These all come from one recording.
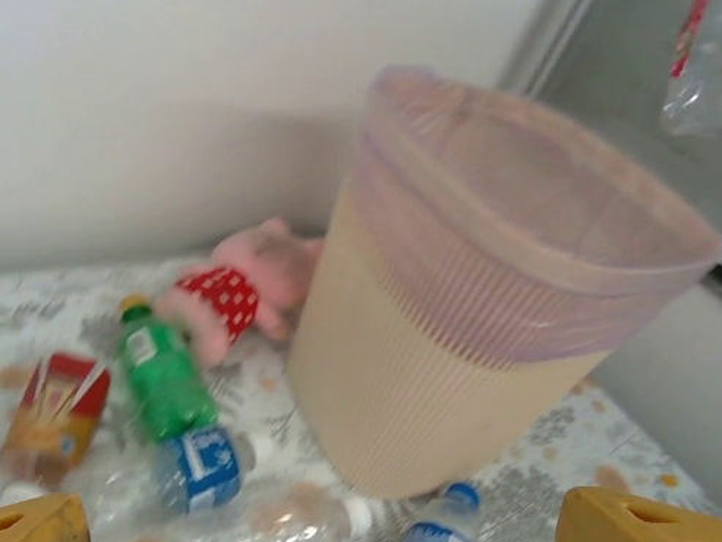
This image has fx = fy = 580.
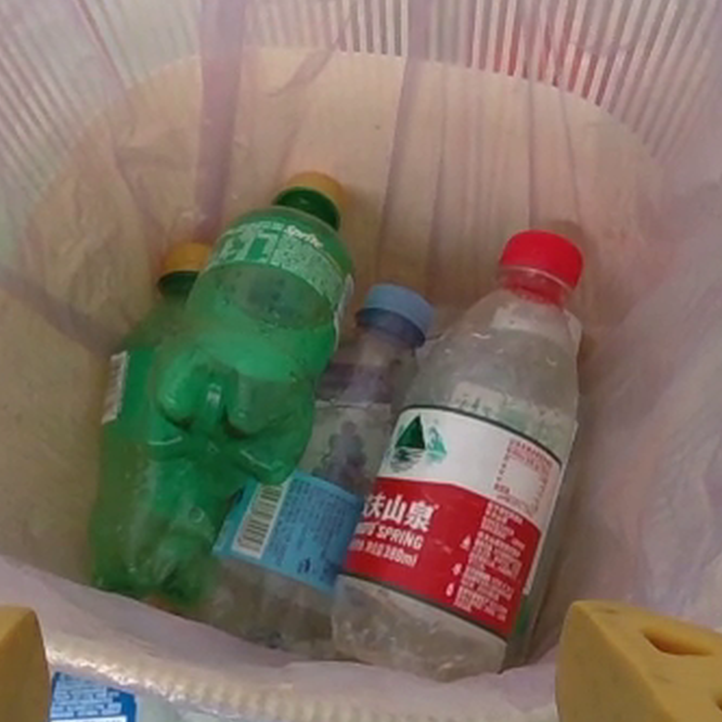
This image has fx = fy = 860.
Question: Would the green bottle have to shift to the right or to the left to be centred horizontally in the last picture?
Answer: Right.

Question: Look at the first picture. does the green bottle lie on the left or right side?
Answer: Left.

